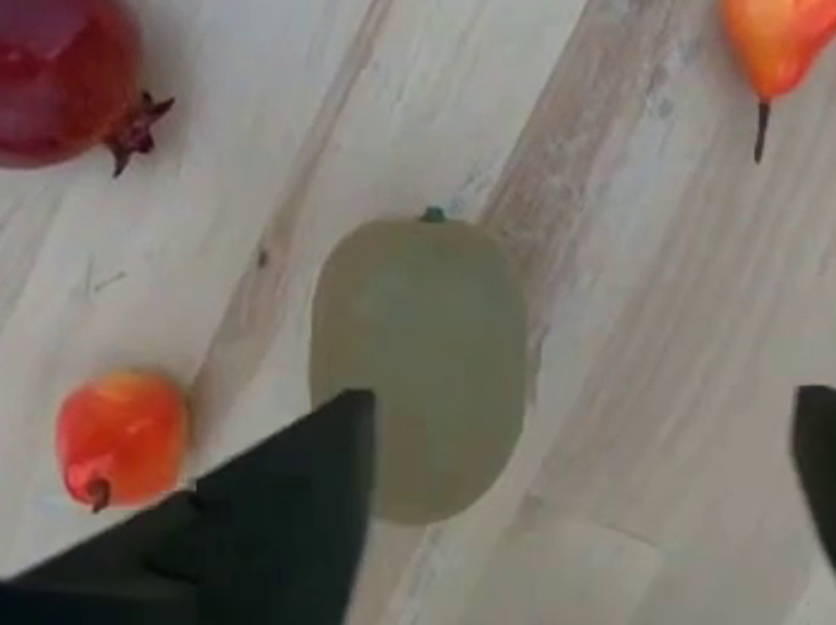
For the gripper to distance itself from the dark red ball, does it need to move left or right?
right
Getting the oval brown-green fruit at <415, 360> to the tiny orange-red fruit at <120, 437> means moving it which way on screen, right or left?
left
As seen in this image, should the gripper go down or up to get clear of the tiny orange-red fruit at <120, 437>?
up
The tiny orange-red fruit at <120, 437> is the goal: which vertical direction on screen gets the dark red ball there?
down
In the image, is the dark red ball up or down from the oval brown-green fruit at <415, 360>?
up
